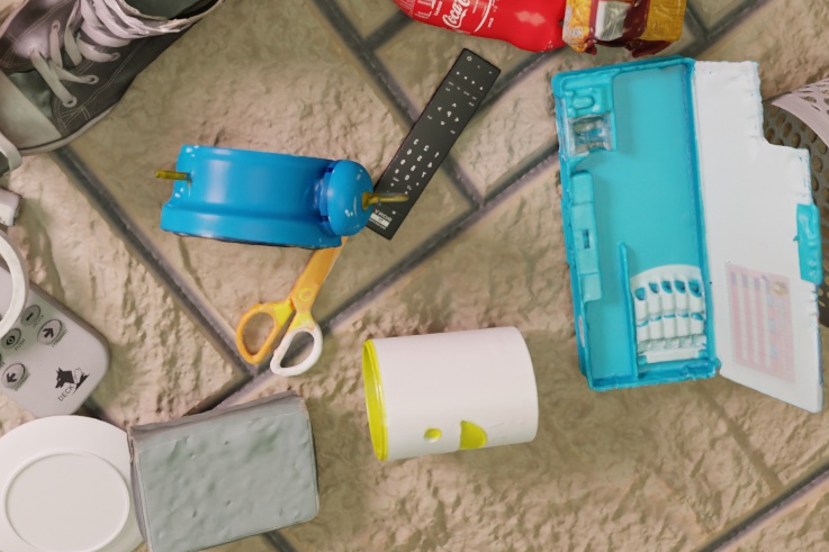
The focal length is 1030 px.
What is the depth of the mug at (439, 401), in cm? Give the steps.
Endpoints: (365, 399), (536, 380)
True size ≈ 11.9 cm
Size in the image = sqrt((536 - 365)^2 + (399 - 380)^2) = 172 px
Distance from the camera = focal length * true size / size in the image = 1030 * 11.9 / 172 = 71.3 cm
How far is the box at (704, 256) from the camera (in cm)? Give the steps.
Endpoints: (686, 58), (686, 380)
True size ≈ 21.6 cm
Size in the image = 380 - 58 = 322 px
Distance from the camera = focal length * true size / size in the image = 1030 * 21.6 / 322 = 69.1 cm
